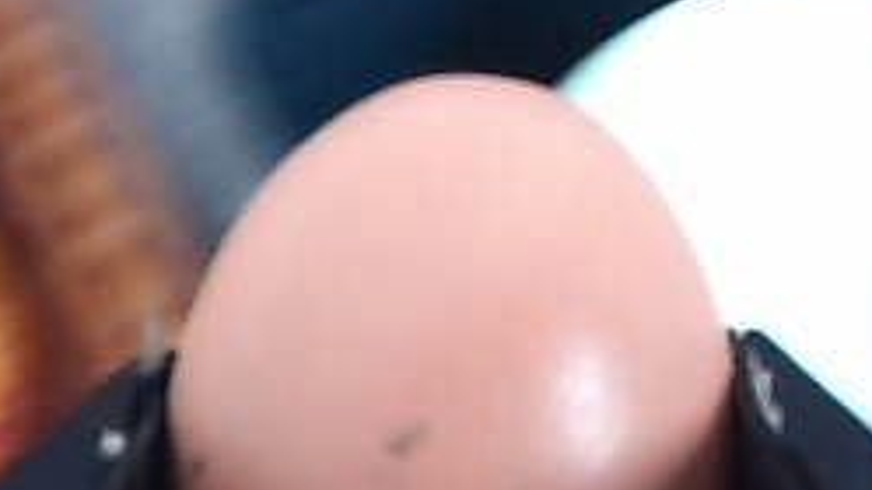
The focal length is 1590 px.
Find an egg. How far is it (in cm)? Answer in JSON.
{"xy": [453, 383], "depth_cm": 10.6}
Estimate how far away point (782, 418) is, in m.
0.110
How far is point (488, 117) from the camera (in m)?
0.118
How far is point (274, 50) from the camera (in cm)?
34.3
